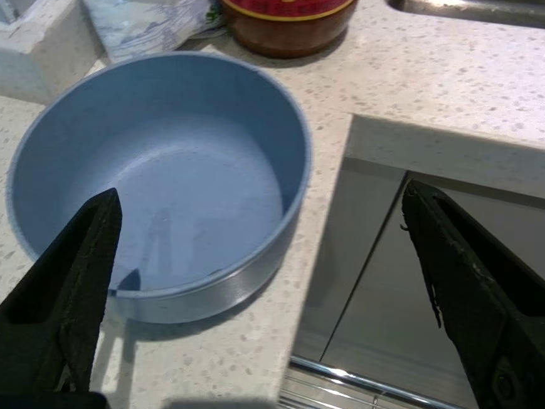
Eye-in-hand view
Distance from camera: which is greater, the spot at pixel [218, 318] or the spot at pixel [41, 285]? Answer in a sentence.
Out of the spot at pixel [218, 318] and the spot at pixel [41, 285], the one further from the camera is the spot at pixel [218, 318].
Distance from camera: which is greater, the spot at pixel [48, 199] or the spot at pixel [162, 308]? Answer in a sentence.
Out of the spot at pixel [48, 199] and the spot at pixel [162, 308], the one further from the camera is the spot at pixel [48, 199].
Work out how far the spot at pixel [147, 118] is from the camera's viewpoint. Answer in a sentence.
In this image, the depth of the spot at pixel [147, 118] is roughly 0.216 meters.
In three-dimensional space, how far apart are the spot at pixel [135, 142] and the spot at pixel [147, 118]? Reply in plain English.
Straight-line distance, the spot at pixel [135, 142] to the spot at pixel [147, 118]: 0.014 meters.
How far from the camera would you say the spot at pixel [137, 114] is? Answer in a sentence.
The camera is separated from the spot at pixel [137, 114] by 0.213 meters.
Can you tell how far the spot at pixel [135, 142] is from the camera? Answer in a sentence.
In camera coordinates, the spot at pixel [135, 142] has a depth of 0.218 meters.
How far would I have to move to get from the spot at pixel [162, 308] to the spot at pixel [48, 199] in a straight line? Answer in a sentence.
The direct distance between the spot at pixel [162, 308] and the spot at pixel [48, 199] works out to 0.083 meters.
